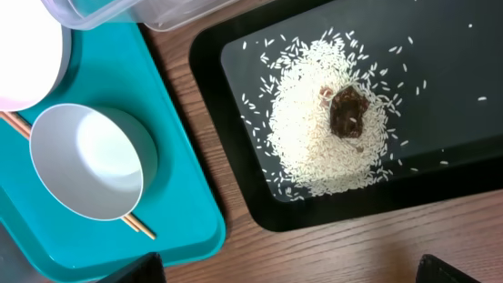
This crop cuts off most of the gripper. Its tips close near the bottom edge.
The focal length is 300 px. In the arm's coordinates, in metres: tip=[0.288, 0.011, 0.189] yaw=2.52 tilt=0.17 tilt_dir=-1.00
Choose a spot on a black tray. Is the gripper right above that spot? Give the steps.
Black tray: at (500, 159)
Going straight down, the gripper lands at: (322, 125)
Error right in the image ~ 0.155 m
Error up in the image ~ -0.023 m
Image right, in the arm's axes = (cos(yaw), sin(yaw)) = (cos(2.52), sin(2.52)) = (-0.813, 0.582)
Image up, in the arm's axes = (-sin(yaw), cos(yaw)) = (-0.582, -0.813)
Move = error right * image right + error up * image up = 0.155 * (-0.813, 0.582) + (-0.023) * (-0.582, -0.813) = (-0.113, 0.109) m
Target = tip + move = (0.288, 0.011) + (-0.113, 0.109) = (0.175, 0.120) m
Distance to move = sqrt((-0.113)**2 + 0.109**2) = 0.157 m
Lined up (within 0.02 m)? 0.157 >= 0.02, so no
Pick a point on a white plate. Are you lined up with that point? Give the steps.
White plate: at (35, 38)
Going straight down, the gripper lands at: (322, 125)
Error right in the image ~ -0.285 m
Error up in the image ~ 0.076 m
Image right, in the arm's axes = (cos(yaw), sin(yaw)) = (cos(2.52), sin(2.52)) = (-0.813, 0.582)
Image up, in the arm's axes = (-sin(yaw), cos(yaw)) = (-0.582, -0.813)
Move = error right * image right + error up * image up = -0.285 * (-0.813, 0.582) + 0.076 * (-0.582, -0.813) = (0.187, -0.228) m
Target = tip + move = (0.288, 0.011) + (0.187, -0.228) = (0.475, -0.217) m
Distance to move = sqrt(0.187**2 + (-0.228)**2) = 0.295 m
Lined up (within 0.02 m)? 0.295 >= 0.02, so no
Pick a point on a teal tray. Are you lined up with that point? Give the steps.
Teal tray: at (75, 247)
Going straight down, the gripper lands at: (322, 125)
Error right in the image ~ -0.323 m
Error up in the image ~ -0.183 m
Image right, in the arm's axes = (cos(yaw), sin(yaw)) = (cos(2.52), sin(2.52)) = (-0.813, 0.582)
Image up, in the arm's axes = (-sin(yaw), cos(yaw)) = (-0.582, -0.813)
Move = error right * image right + error up * image up = -0.323 * (-0.813, 0.582) + (-0.183) * (-0.582, -0.813) = (0.369, -0.039) m
Target = tip + move = (0.288, 0.011) + (0.369, -0.039) = (0.657, -0.028) m
Distance to move = sqrt(0.369**2 + (-0.039)**2) = 0.371 m
Lined up (within 0.02 m)? 0.371 >= 0.02, so no
